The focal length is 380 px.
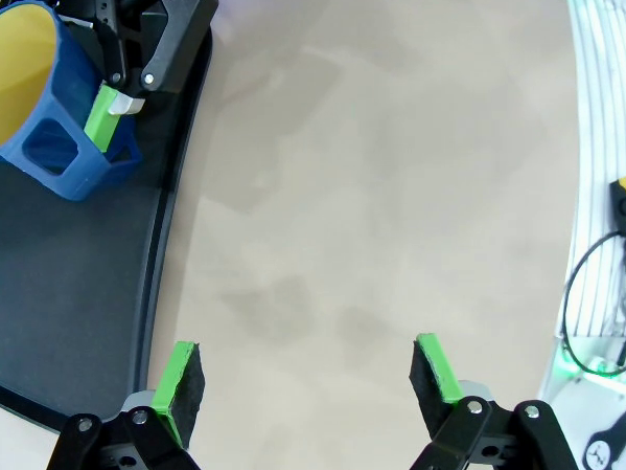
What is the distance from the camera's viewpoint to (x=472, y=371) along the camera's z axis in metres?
0.26

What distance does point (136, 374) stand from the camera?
233mm

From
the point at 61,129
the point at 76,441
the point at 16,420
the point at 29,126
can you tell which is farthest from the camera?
the point at 16,420

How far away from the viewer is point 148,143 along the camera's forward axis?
0.780 ft

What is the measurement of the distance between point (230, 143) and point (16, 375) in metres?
0.26

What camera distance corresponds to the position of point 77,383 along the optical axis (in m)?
0.23

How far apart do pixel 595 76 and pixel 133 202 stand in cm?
63.1

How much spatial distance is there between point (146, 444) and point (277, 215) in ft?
0.59

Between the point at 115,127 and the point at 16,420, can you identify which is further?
the point at 16,420

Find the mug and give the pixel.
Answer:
[36,102]

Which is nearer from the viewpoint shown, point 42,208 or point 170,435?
point 170,435

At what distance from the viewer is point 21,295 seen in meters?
0.23

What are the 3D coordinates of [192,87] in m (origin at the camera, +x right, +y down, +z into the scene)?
(-0.082, -0.101, 0.238)

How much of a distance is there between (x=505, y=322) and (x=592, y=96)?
1.377 ft

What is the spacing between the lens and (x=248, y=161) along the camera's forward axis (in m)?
0.24

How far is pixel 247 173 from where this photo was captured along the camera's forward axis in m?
0.24

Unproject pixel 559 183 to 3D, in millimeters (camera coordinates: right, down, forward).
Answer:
(203, -43, 264)

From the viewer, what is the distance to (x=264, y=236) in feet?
0.81
